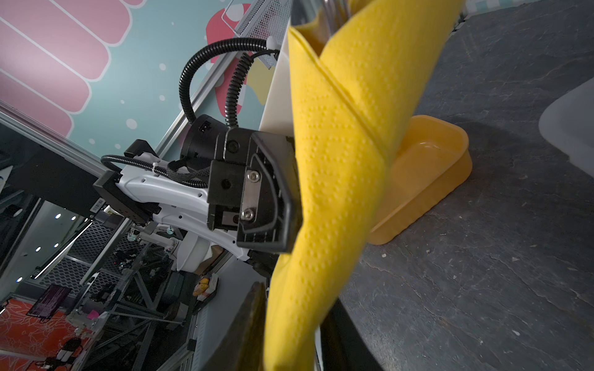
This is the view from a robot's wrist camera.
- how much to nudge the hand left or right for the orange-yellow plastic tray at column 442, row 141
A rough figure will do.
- Right: 11 inches.
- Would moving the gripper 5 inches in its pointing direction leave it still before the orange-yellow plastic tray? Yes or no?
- Yes.
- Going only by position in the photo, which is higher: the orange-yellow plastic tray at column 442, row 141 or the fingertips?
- The orange-yellow plastic tray at column 442, row 141.
